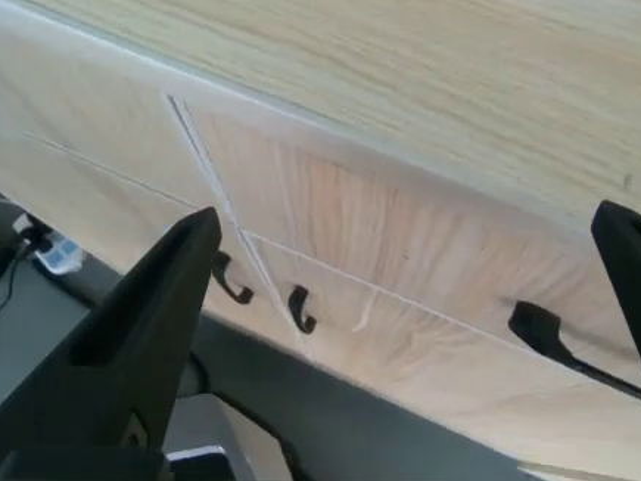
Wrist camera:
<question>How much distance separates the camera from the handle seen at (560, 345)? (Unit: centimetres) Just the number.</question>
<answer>21.9</answer>
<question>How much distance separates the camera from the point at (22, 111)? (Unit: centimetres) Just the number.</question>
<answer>27.9</answer>
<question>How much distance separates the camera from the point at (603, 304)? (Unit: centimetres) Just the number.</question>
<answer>18.6</answer>
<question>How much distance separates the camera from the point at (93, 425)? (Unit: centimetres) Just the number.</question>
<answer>6.8</answer>
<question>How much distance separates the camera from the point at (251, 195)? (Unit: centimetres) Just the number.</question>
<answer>24.2</answer>
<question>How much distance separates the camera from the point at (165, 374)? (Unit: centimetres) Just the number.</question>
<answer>9.1</answer>
